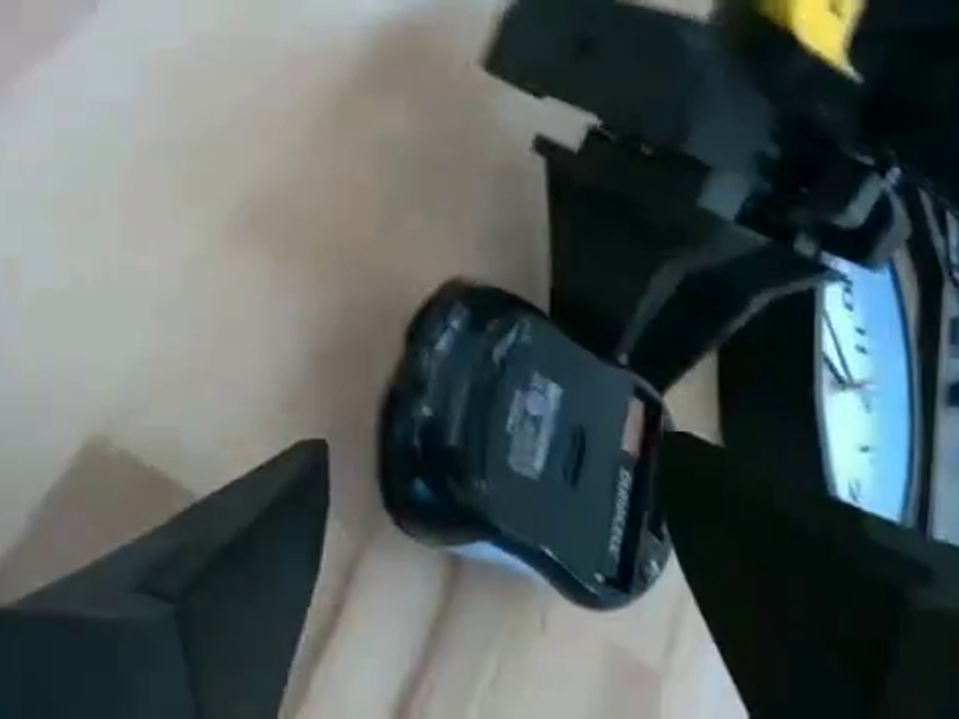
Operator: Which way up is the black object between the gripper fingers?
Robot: It is turned over, with its labelled underside showing.
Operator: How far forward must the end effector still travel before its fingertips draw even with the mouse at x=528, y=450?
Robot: approximately 3 cm
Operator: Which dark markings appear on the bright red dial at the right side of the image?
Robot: The dial is not red but pale, whitish blue, and it bears dark numerals and hands.
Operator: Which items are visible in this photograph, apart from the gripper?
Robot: A computer mouse and a clock.
